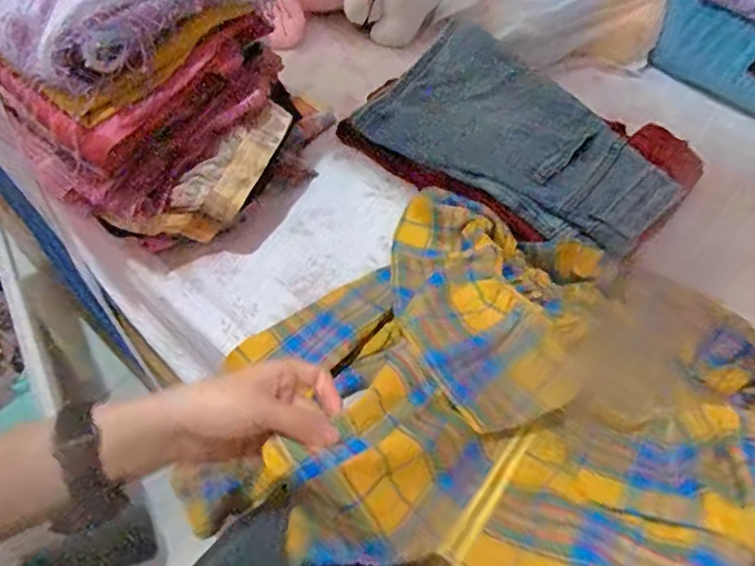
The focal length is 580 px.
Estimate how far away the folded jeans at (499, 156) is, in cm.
68.7
